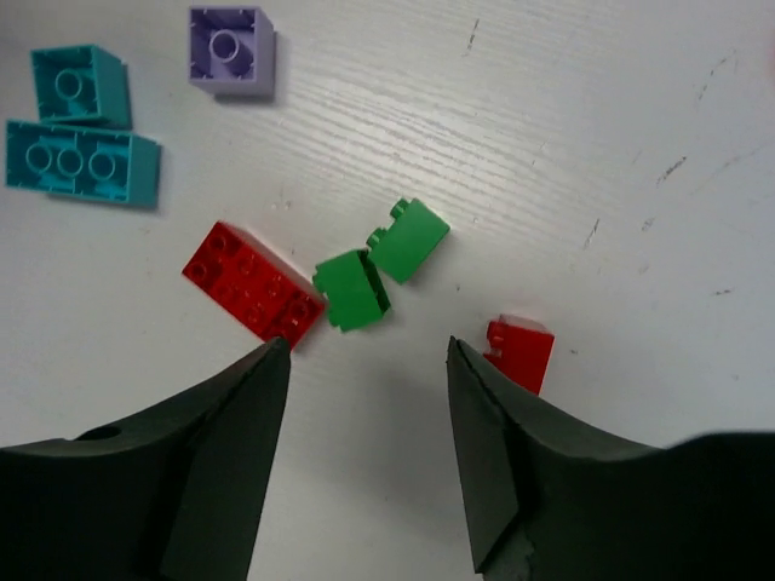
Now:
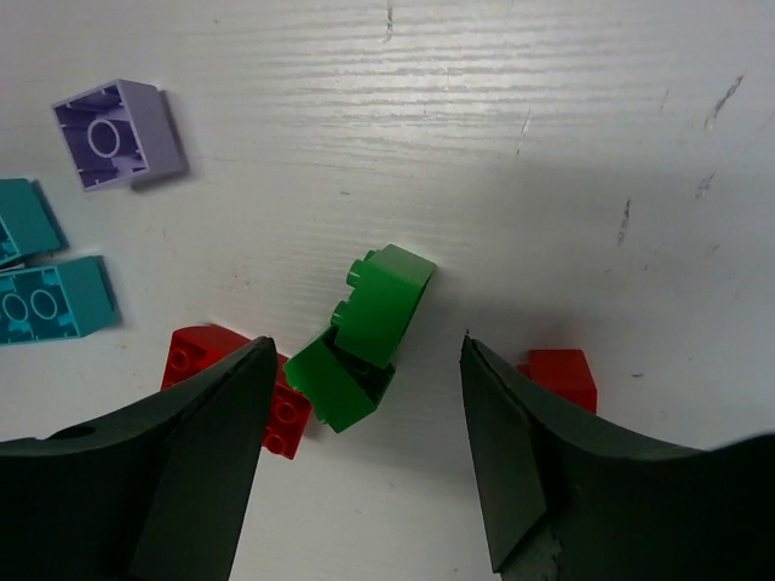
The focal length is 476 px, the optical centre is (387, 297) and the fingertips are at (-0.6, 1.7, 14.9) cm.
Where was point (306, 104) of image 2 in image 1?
[388, 80]
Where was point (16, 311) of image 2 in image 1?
[69, 165]
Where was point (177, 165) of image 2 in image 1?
[269, 89]
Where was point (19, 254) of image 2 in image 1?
[99, 115]
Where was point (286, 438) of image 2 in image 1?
[289, 333]
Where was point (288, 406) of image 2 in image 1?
[302, 306]
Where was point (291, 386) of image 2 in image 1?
[314, 288]
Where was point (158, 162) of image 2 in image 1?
[261, 79]
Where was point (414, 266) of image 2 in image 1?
[433, 224]
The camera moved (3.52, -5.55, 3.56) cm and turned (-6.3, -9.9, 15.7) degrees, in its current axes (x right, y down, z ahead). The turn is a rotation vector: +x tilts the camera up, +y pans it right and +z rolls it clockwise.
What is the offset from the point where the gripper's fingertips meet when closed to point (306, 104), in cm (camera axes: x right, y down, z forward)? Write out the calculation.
In image 1: (388, 80)
Lens distortion: small
With the camera's turn undone = (388, 80) rotated by (6.3, 9.9, -15.7) degrees = (402, 9)
Parallax in x = 402 - 306 = 96 px
Pixels from centre = 402 - 387 = 15 px
Depth = (focal length * move right - pixels from centre * move ahead) / parallax = (476 * 3.52 - 15 * 3.56) / 96 = (1675.52 - 53.4) / 96 = 1622.12 / 96 = 16.9 cm
Right of the camera = (x - centre x) * depth / focal length = (306 - 387) * 16.9 / 476 = -2.9 cm
Down from the camera = (y - centre y) * depth / focal length = (104 - 297) * 16.9 / 476 = -6.9 cm
From the fingertips = (right, down, depth) - fingertips = (-2.9, -6.9, 16.9) - (-0.6, 1.7, 14.9) = (-2.3, -8.6, 2.0) cm
Would the fingertips close on that exact spot? no
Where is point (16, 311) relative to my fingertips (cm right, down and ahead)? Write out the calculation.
In image 1: (69, 165)
Lens distortion: small
With the camera's turn undone = (69, 165) rotated by (6.3, 9.9, -15.7) degrees = (142, 198)
Parallax in x = 142 - 16 = 126 px
Pixels from centre = 142 - 387 = -245 px
Depth = (focal length * move right - pixels from centre * move ahead) / parallax = (476 * 3.52 - (-245) * 3.56) / 126 = (1675.52 - (-872.2)) / 126 = 2547.72 / 126 = 20.2 cm
Right of the camera ~ -16.0 cm
Down from the camera ~ 0.6 cm
From the fingertips = (right, down, depth) - fingertips = (-16.0, 0.6, 20.2) - (-0.6, 1.7, 14.9) = (-15.4, -1.1, 5.3) cm
Would the fingertips close on that exact spot? no
